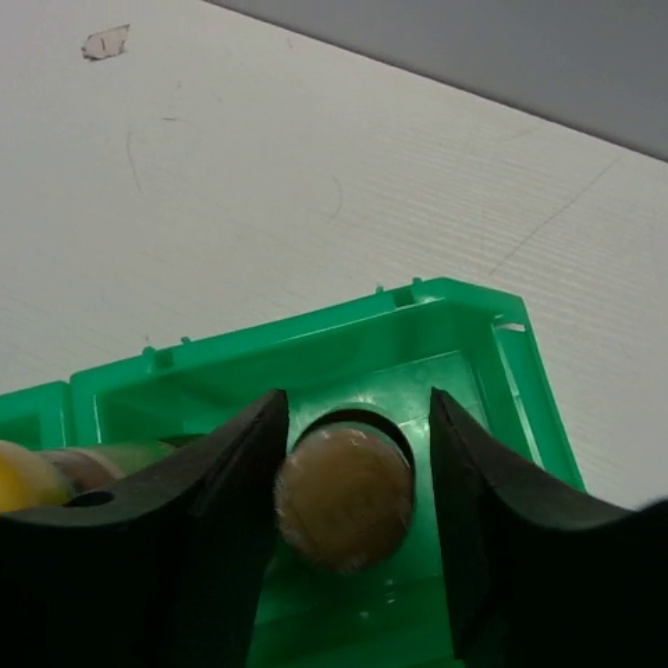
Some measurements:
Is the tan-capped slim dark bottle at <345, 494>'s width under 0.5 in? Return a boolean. False
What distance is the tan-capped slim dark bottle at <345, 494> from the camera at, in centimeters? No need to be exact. It's 11 cm away.
